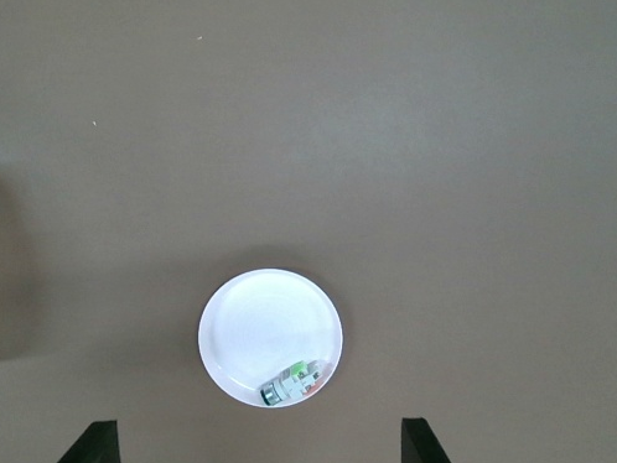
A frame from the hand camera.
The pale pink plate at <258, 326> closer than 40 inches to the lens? yes
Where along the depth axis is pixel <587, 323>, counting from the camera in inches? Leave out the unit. 24.8
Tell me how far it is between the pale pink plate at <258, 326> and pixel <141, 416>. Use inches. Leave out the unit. 8.1
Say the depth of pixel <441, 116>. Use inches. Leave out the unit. 23.6
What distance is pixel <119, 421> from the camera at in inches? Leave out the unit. 24.7
